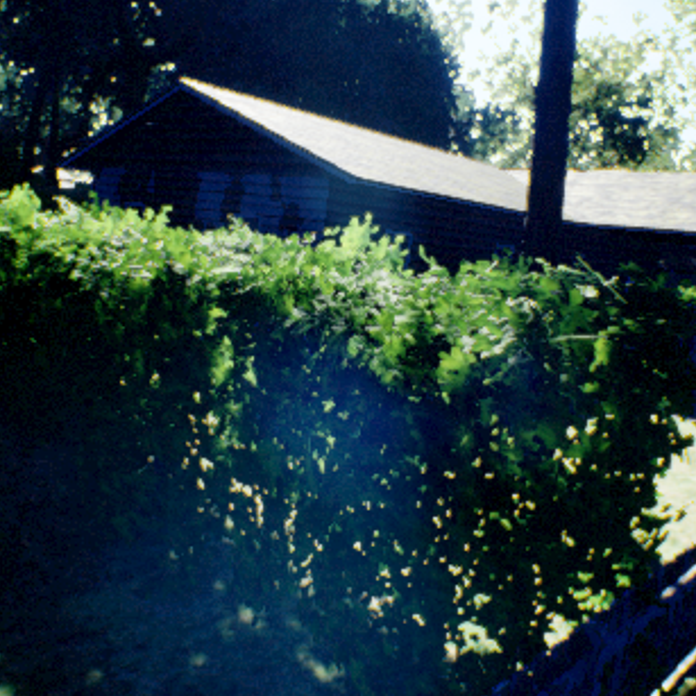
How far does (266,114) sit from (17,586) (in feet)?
45.8

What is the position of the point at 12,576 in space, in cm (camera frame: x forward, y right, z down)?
(620, -279, 188)

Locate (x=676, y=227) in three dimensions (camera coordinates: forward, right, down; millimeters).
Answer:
(19731, 9024, -3368)

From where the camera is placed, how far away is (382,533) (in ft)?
15.6

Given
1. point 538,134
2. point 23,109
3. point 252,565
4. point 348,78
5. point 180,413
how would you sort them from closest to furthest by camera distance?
point 252,565
point 180,413
point 538,134
point 348,78
point 23,109

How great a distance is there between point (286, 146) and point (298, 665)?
468 inches

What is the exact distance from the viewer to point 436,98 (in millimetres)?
53929

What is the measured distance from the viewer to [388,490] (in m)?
4.79

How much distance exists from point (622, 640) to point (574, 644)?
2.14 feet

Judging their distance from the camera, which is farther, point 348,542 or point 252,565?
point 252,565

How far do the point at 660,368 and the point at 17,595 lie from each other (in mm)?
5268

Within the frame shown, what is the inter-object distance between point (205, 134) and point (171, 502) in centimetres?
1390

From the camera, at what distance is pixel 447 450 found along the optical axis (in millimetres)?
4866

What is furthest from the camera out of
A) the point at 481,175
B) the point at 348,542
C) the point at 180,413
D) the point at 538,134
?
the point at 481,175

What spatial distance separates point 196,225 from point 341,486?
1462 centimetres

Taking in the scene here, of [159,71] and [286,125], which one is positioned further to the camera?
[159,71]

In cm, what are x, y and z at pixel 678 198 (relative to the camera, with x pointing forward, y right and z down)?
(2216, 1024, -471)

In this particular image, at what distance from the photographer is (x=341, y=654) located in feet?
18.5

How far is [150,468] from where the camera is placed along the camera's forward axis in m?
6.78

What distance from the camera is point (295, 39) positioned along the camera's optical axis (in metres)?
50.3

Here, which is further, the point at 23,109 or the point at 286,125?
the point at 23,109

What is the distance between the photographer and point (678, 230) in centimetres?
1957

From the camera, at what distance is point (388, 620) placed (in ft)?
16.3
